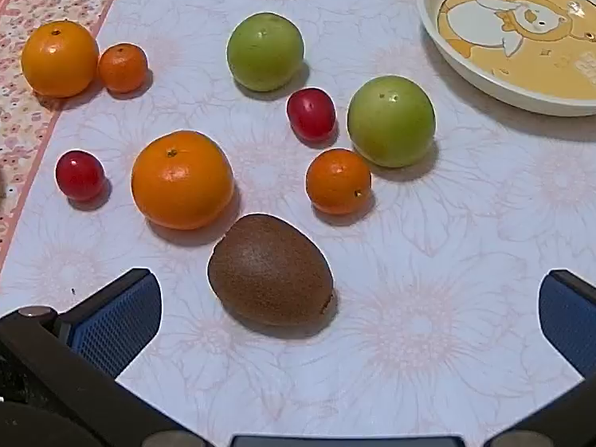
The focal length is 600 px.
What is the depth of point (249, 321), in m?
0.301
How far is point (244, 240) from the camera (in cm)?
28.9
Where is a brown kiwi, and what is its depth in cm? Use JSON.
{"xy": [269, 269], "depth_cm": 28.2}
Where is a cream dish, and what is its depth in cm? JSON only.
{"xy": [544, 102], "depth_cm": 36.6}
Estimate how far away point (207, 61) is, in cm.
43.1
